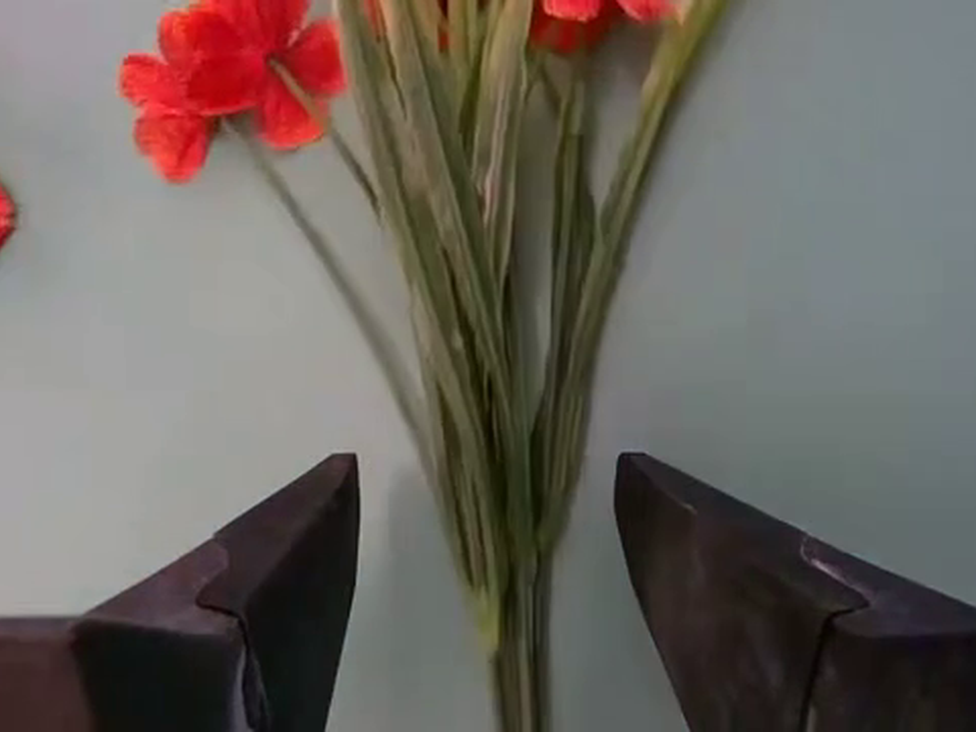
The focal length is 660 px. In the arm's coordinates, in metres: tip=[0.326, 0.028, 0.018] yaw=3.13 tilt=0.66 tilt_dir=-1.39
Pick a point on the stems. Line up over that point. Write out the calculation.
Stems: pixel (513, 590)
Where the gripper would land: (494, 498)
Error right in the picture ≈ 0.003 m
Error up in the picture ≈ -0.017 m
Picture right, in the arm's axes = (cos(yaw), sin(yaw)) = (cos(3.13), sin(3.13)) = (-1.000, 0.012)
Picture up, in the arm's axes = (-sin(yaw), cos(yaw)) = (-0.012, -1.000)
Move = error right × picture right + error up × picture up = 0.003 × (-1.000, 0.012) + (-0.017) × (-0.012, -1.000) = (-0.003, 0.017) m
New position = tip + move = (0.326, 0.028) + (-0.003, 0.017) = (0.323, 0.045) m
Distance to move = √((-0.003)² + 0.017²) = 0.017 m
Lined up already (within 0.02 m)? 0.017 < 0.02, so yes
